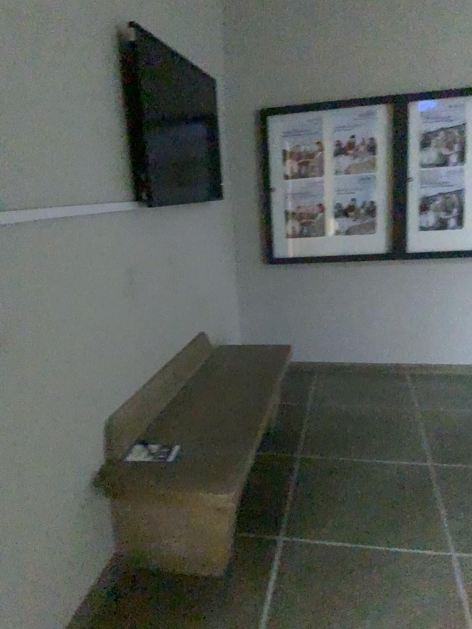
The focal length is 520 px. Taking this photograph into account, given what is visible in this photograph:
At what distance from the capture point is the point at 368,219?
3807 millimetres

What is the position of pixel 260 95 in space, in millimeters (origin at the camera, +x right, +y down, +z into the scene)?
(185, -1532, 3785)

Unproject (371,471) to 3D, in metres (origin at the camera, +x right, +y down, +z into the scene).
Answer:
(0.69, 0.84, 2.67)

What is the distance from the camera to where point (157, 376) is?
265 centimetres

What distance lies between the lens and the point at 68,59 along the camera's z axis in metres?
1.83

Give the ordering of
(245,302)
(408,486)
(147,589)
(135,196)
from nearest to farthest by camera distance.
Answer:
(147,589), (135,196), (408,486), (245,302)

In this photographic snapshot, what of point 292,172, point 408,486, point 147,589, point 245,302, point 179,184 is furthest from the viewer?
point 245,302

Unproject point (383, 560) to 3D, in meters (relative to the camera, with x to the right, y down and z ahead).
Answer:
(0.58, 0.99, 2.05)

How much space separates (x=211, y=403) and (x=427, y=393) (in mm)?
1832

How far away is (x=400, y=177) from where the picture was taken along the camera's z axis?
12.1ft

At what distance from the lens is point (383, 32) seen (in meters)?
3.52

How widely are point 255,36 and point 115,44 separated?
1819mm

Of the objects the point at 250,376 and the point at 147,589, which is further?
the point at 250,376

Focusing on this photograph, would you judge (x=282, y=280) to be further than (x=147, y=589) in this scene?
Yes

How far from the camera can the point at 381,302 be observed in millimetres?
3941

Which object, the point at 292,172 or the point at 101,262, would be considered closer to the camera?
the point at 101,262

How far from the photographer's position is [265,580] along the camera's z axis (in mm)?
1979

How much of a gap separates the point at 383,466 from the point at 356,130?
7.54 feet

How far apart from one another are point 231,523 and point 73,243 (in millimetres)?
1334

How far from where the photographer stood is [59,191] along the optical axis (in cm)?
177

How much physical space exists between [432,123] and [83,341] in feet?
9.43

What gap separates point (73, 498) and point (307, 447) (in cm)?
148

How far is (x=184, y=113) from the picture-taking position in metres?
2.86
